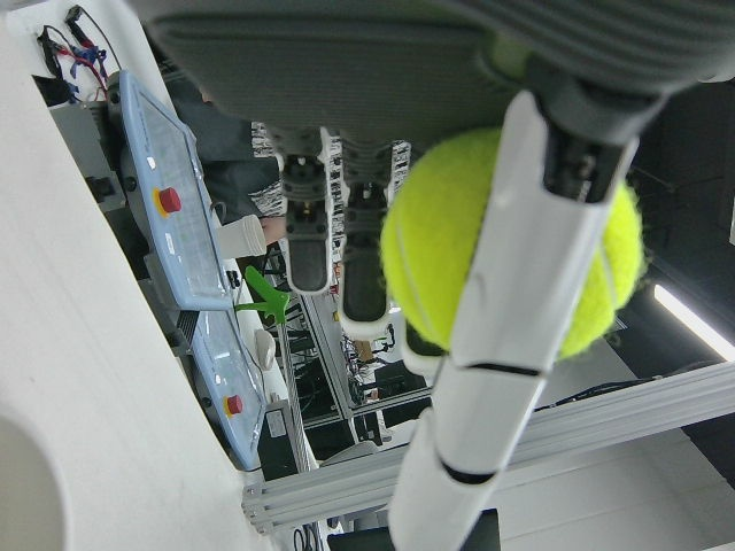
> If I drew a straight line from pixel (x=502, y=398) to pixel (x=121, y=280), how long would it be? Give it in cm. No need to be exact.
50 cm
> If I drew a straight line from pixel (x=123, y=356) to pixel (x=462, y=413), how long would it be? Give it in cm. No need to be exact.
46 cm
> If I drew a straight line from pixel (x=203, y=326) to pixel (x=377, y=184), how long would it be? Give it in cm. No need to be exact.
73 cm
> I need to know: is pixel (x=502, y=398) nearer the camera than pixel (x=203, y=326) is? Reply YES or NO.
YES
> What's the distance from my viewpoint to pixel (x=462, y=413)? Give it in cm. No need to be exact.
9 cm
